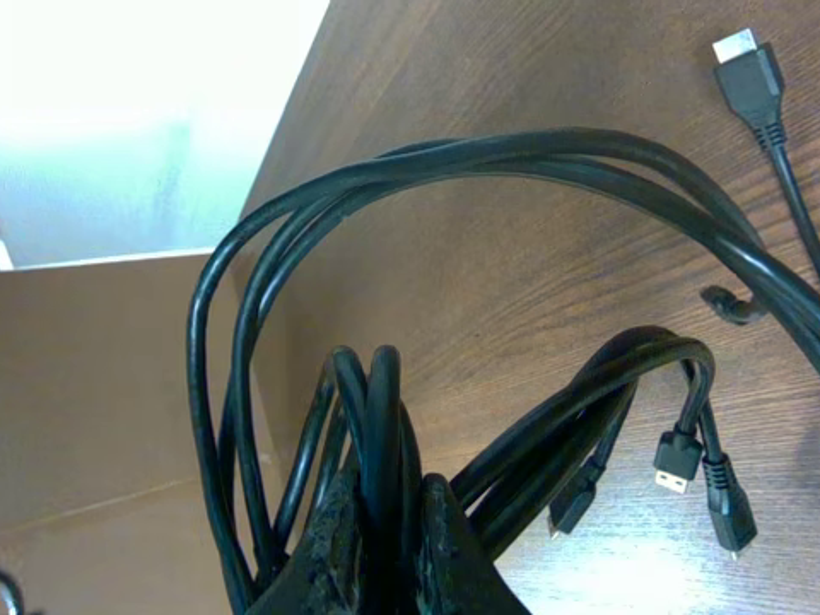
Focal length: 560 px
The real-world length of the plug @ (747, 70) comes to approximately 5.2 centimeters.
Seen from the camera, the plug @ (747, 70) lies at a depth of 23.5 centimeters.
